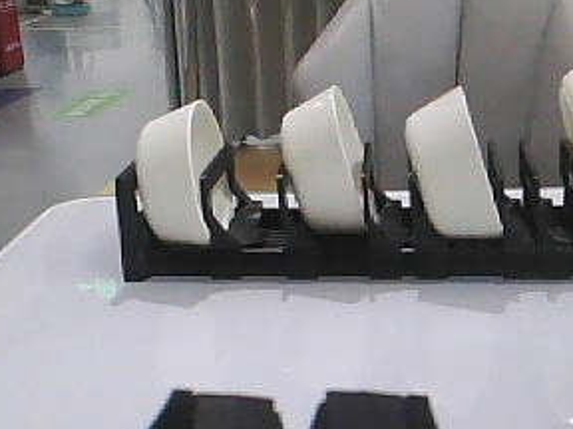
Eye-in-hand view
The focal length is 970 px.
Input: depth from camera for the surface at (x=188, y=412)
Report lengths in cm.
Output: Approx. 10.7 cm.
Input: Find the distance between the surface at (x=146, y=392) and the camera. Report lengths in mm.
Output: Approx. 565 mm.
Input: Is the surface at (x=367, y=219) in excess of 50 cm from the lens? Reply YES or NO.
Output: YES.
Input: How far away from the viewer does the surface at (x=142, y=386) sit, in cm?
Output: Approx. 57.1 cm.
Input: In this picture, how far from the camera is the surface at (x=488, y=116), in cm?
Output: Approx. 152.8 cm.
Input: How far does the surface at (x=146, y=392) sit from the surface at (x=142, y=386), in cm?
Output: Approx. 0.7 cm.
